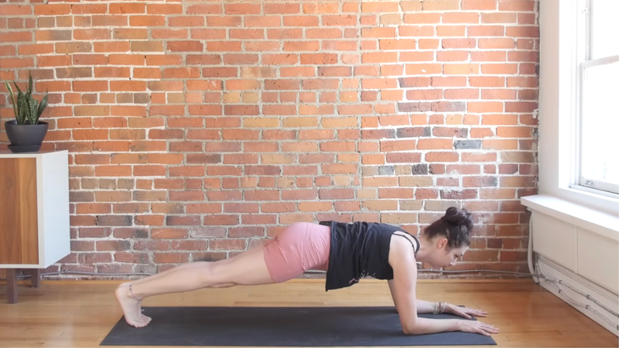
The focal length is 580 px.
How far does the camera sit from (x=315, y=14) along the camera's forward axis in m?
4.17

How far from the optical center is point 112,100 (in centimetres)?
423

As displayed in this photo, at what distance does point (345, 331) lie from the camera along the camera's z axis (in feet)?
10.7

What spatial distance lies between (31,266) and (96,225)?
598mm

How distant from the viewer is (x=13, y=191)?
3742 millimetres

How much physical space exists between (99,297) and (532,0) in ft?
12.0

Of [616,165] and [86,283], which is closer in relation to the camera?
[616,165]

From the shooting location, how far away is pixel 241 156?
424 cm

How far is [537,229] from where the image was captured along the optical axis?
4.10m

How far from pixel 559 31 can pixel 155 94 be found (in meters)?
2.84

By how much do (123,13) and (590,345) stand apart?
3.67 metres

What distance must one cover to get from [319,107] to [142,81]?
1296mm

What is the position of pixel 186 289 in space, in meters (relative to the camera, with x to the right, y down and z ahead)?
(-0.67, 0.63, 3.16)

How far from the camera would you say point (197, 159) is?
13.9 feet

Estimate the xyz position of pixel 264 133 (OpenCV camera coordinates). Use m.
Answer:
(-0.33, -0.30, 4.23)

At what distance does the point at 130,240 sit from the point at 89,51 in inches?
55.8

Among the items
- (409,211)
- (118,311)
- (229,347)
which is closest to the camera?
(229,347)

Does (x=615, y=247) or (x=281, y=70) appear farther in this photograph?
(x=281, y=70)

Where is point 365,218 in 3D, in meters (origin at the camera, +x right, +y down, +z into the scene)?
(0.42, 0.32, 4.27)

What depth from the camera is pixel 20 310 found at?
3.64m

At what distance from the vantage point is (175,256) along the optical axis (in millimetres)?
4293

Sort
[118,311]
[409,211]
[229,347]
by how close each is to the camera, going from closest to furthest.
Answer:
[229,347], [118,311], [409,211]
